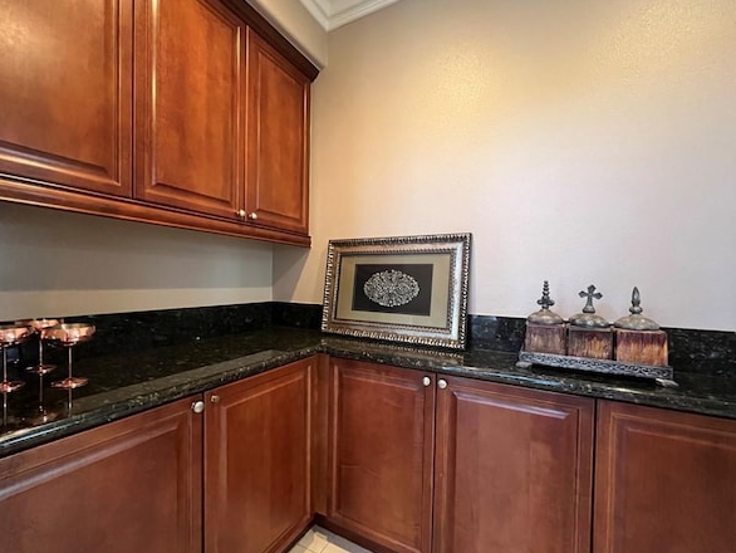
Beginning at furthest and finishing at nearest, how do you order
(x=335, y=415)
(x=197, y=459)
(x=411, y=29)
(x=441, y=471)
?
(x=411, y=29), (x=335, y=415), (x=441, y=471), (x=197, y=459)

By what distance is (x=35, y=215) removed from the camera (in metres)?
1.12

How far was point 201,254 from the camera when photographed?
5.49 ft

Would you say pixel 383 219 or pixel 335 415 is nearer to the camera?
pixel 335 415

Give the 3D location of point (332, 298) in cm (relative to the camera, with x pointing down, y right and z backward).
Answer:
(12, -20, -181)

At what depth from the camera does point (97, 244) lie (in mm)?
1276

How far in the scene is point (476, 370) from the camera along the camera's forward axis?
114 centimetres

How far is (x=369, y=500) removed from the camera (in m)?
1.37

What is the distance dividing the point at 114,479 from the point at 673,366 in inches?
70.1

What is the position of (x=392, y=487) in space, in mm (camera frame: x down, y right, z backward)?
(858, 100, -1312)

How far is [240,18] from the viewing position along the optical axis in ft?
4.75

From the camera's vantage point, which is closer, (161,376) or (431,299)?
(161,376)

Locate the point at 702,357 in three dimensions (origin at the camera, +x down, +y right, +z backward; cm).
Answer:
(28, 117, -114)

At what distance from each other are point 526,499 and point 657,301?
0.86 m

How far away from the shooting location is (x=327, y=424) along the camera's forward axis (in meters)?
1.45

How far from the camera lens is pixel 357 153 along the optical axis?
1835mm

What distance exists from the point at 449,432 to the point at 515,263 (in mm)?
767

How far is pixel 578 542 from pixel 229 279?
6.01ft

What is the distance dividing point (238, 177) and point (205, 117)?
25cm

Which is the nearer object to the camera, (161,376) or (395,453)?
(161,376)

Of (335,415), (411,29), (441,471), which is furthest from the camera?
(411,29)

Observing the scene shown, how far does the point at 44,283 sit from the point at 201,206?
572 millimetres

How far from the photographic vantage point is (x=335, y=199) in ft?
6.20
